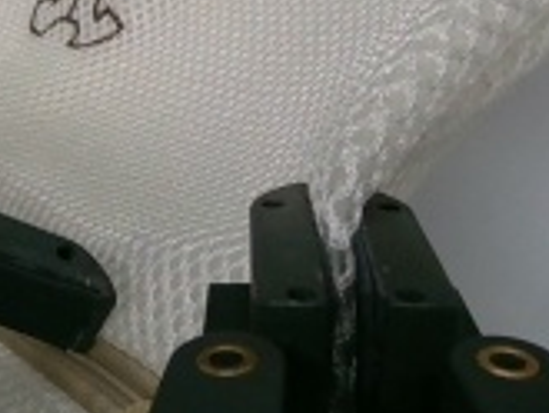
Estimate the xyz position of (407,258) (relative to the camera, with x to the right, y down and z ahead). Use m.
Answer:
(0.016, 0.006, 0.088)

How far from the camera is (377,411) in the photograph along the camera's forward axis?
8.0cm

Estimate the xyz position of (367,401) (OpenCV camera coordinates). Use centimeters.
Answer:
(1.1, 2.2, 8.2)

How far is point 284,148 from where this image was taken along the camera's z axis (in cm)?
18.9

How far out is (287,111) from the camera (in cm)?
19.6

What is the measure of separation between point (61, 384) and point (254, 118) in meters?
0.087

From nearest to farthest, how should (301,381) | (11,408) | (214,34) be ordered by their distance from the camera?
(301,381), (11,408), (214,34)

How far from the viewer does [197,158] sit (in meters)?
0.197

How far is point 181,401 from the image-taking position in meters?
0.065

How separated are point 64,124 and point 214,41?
5.1 centimetres

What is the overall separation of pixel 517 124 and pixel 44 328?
12.8 cm

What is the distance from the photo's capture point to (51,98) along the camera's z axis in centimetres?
22.0

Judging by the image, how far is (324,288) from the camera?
8.2cm

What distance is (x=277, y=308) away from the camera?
0.079m

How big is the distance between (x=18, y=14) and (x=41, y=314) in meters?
0.158

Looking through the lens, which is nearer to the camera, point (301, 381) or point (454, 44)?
point (301, 381)

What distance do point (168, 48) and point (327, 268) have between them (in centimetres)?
14.8

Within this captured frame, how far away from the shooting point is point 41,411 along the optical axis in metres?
0.150

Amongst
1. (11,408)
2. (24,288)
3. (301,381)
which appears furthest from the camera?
(11,408)

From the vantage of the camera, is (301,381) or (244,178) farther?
(244,178)

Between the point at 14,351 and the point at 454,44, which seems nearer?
the point at 454,44

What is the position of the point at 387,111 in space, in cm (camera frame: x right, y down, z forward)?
(1.8, -1.6, 11.9)
